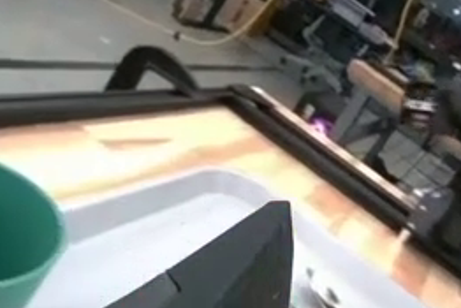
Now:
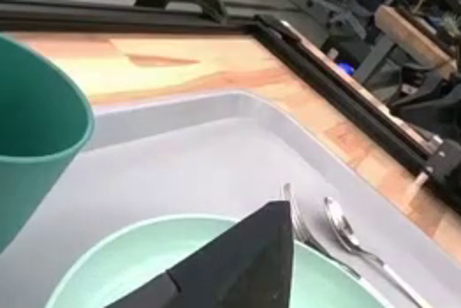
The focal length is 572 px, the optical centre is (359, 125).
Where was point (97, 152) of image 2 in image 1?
[73, 248]
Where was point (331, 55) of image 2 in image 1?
[307, 113]
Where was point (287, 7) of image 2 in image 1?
[261, 66]
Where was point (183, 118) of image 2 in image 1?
[160, 202]
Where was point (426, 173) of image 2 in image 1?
[408, 229]
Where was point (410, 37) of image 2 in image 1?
[384, 89]
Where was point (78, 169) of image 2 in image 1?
[54, 268]
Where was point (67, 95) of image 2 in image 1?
[38, 209]
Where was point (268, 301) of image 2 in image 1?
on the gripper
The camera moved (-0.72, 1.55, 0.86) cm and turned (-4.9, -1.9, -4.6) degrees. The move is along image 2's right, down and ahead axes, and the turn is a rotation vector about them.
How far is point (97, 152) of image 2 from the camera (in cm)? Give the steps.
Same point in image 1: (73, 248)
Lens distortion: small
Corrected for the turn = (73, 248) rotated by (4.9, 1.9, 4.6) degrees = (93, 174)
Parallax in y = 174 − 152 = 22 px
Pixels from centre = 174 − 125 = 49 px
Depth = (focal length × move down − pixels from centre × move ahead) / parallax = (572 × 1.55 − 49 × 0.86) / 22 = (886.6 − 42.14) / 22 = 844.46 / 22 = 38.4 cm
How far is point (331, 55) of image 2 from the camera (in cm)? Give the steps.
Same point in image 1: (307, 113)
Lens distortion: small
Corrected for the turn = (307, 113) rotated by (4.9, 1.9, 4.6) degrees = (329, 61)
Parallax in y = 61 − 55 = 6 px, too small to triangulate
Depth ≈ 304.7 cm
